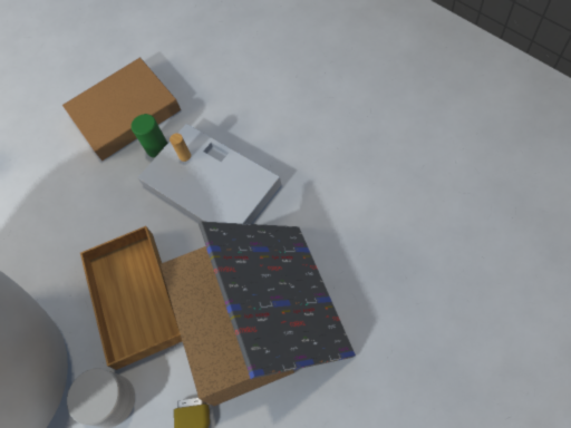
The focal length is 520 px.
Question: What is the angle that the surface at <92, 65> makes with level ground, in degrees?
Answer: 0

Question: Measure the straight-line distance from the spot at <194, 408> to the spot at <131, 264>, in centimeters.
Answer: 17

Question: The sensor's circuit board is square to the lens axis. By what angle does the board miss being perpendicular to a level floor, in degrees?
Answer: 63

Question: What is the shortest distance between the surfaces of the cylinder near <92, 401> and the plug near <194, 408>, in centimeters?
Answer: 4

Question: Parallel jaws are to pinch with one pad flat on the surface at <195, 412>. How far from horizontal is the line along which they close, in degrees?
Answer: 90

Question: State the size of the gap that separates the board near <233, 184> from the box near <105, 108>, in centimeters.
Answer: 3

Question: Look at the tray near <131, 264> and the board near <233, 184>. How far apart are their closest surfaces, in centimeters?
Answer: 4

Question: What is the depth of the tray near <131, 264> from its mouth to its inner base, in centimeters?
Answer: 2

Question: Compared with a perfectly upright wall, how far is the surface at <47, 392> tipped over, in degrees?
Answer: 9

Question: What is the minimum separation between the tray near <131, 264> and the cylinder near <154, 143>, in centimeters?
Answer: 10

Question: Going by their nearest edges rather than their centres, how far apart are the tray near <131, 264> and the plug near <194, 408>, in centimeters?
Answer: 5

